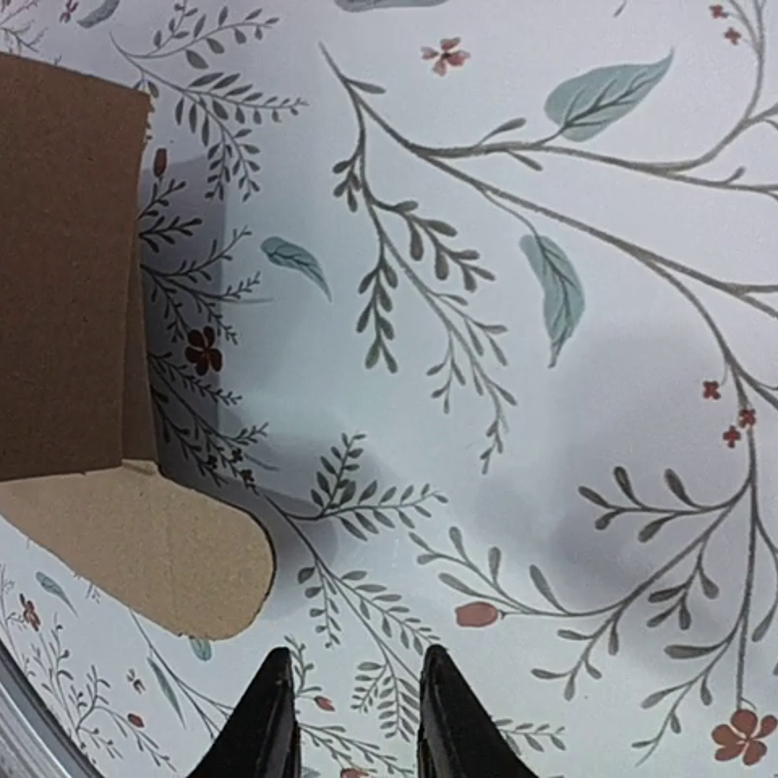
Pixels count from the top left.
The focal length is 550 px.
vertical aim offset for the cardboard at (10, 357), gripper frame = up by 52 millimeters
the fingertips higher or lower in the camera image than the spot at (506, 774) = higher
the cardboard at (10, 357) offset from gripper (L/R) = left by 69 millimeters
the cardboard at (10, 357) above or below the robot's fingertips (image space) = above
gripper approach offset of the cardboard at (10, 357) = 28 millimeters
